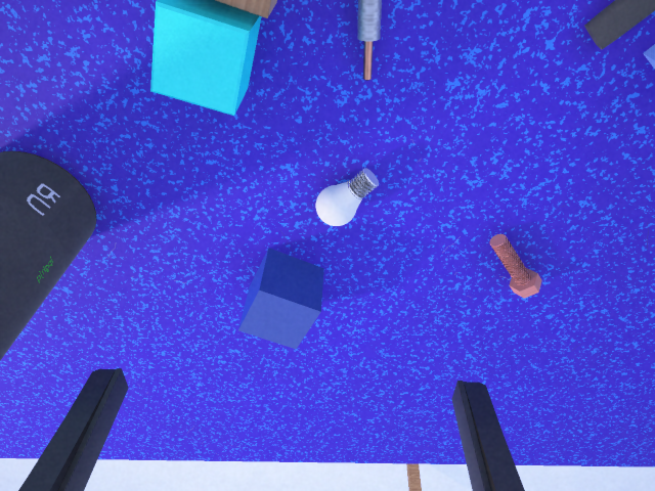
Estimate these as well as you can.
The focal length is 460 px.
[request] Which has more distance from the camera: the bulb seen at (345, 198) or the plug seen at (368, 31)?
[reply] The bulb sits farther back.
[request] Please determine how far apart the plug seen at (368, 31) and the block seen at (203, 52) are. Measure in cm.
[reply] Straight line: 7.0 cm.
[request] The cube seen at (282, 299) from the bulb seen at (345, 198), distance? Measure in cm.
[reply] It's about 6.7 cm.
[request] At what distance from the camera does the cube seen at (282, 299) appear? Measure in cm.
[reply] Looks like 26.0 cm.
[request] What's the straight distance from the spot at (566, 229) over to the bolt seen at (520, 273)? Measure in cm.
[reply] My estimate is 3.6 cm.
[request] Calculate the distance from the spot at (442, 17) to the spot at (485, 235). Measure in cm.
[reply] I get 12.5 cm.
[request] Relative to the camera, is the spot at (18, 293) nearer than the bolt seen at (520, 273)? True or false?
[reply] True.
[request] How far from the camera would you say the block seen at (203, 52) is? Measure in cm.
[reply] I'd estimate 18.1 cm.
